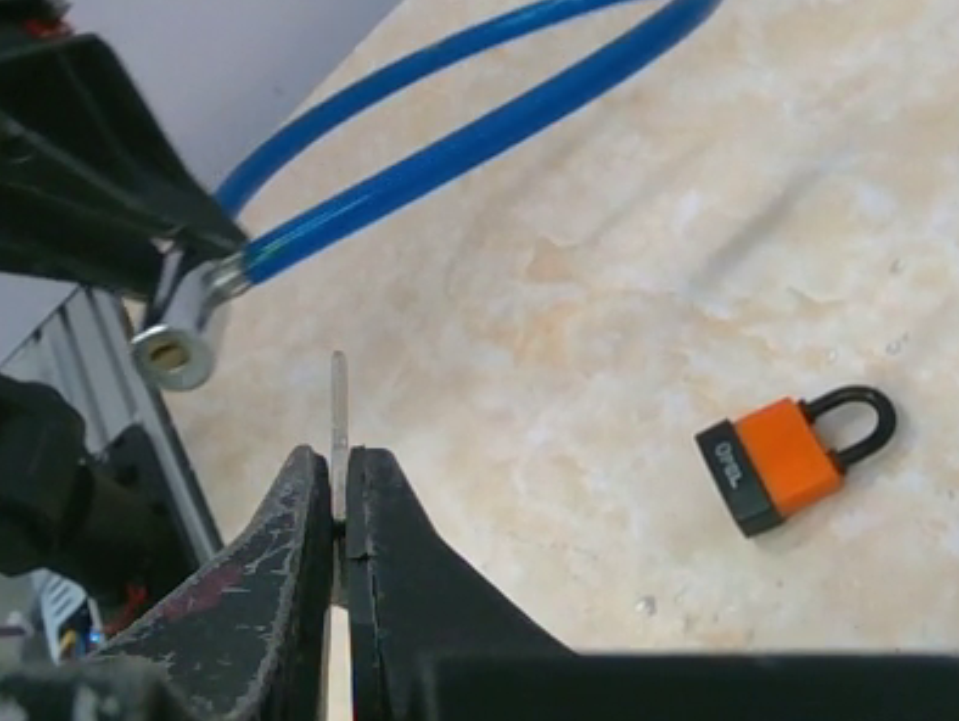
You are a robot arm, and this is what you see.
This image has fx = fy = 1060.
**Question:** Is the orange padlock located at 775,468 small enough across to fit a 30 mm opening? Reply YES or NO.
**Answer:** NO

**Question:** Please estimate the real-world length of the orange padlock located at 775,468, taking its longest visible dimension. No need to be exact.
**Answer:** 73 mm

**Question:** Camera-to-orange padlock located at 775,468 range? No need to be exact.
**Answer:** 402 mm

